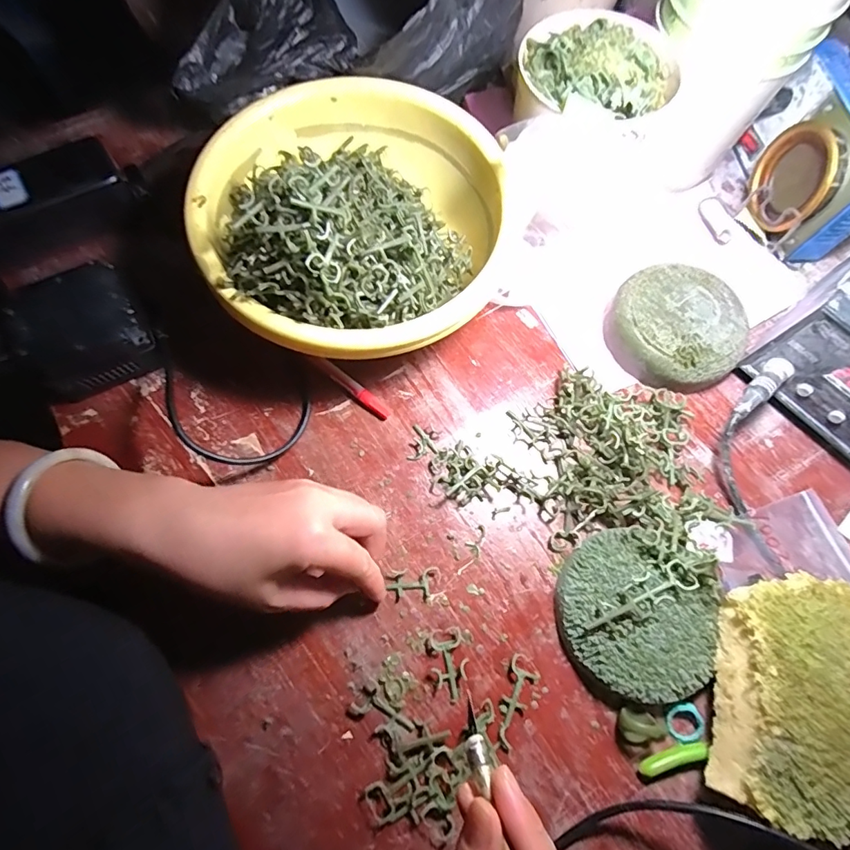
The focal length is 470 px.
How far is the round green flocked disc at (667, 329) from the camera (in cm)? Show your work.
Endpoints: (603, 330), (749, 330)
True size ~ 11.8 cm
Apparent size = 749 - 603 = 146 px
Depth = focal length * true size / apparent size = 470 * 11.8 / 146 = 38.0 cm
